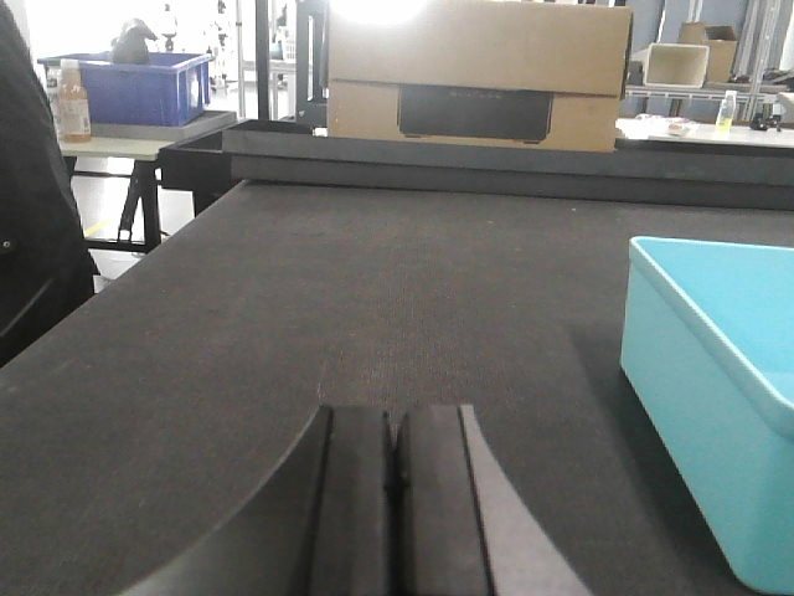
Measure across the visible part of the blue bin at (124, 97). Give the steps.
Actual size ≈ 13.4 cm
Edge pixels: (124, 123), (125, 64)
Size in the image = √((125 − 124)² + (123 − 64)²) = 59 px
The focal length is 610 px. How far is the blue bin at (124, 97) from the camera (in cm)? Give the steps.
Depth = focal length × actual size ÷ size in the image = 610 × 13.4 ÷ 59 = 138.5 cm
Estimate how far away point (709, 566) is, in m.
0.296
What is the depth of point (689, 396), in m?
0.348
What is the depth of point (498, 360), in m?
0.473
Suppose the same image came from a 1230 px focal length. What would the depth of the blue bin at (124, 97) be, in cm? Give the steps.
Depth = focal length × actual size ÷ size in the image = 1230 × 13.4 ÷ 59 = 279.4 cm
